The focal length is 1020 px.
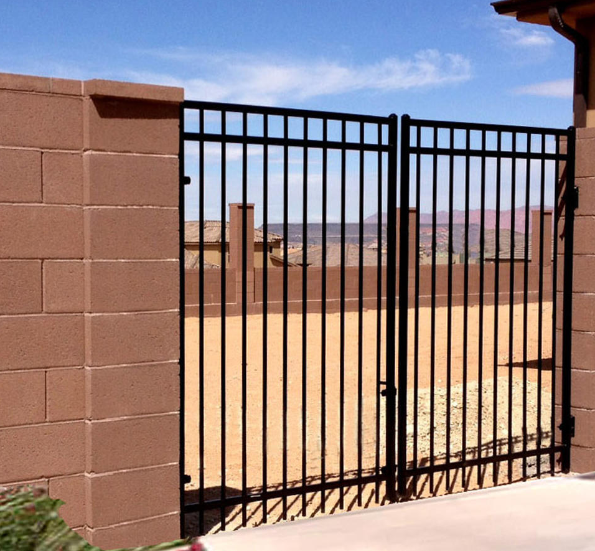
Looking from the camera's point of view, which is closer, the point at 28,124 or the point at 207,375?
the point at 28,124

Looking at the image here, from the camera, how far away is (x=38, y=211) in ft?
16.3

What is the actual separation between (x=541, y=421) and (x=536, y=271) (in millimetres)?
18359

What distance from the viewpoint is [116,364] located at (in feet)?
16.9

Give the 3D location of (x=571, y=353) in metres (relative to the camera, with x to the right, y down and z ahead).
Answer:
(1.92, 0.55, 7.09)

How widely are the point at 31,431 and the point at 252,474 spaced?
3.14 meters

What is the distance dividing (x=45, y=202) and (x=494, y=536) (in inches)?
114

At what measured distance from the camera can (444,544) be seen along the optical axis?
5.25 meters

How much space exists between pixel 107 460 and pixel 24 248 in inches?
44.7

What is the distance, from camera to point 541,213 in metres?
6.09

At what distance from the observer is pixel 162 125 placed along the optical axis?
17.3ft

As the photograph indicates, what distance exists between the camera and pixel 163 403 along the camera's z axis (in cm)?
533

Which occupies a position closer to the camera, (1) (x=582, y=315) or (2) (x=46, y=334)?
(2) (x=46, y=334)

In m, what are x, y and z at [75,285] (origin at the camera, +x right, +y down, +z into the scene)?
(-1.09, 0.05, 5.08)

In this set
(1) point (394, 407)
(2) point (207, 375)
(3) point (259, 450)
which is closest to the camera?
(1) point (394, 407)

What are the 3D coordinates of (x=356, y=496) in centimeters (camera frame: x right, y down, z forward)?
(40, 152, 695)

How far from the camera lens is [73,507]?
5145 millimetres

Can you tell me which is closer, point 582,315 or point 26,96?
point 26,96

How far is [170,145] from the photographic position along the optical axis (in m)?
5.29

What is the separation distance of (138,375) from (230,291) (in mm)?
17984

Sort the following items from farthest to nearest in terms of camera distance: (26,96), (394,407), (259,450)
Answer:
(259,450), (394,407), (26,96)

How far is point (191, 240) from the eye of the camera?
3933 cm

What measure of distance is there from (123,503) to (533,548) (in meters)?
2.11
